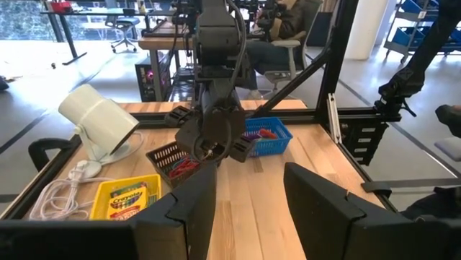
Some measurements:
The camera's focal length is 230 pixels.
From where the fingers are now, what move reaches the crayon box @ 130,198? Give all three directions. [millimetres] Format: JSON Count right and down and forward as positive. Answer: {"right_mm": -203, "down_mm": 211, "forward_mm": 270}
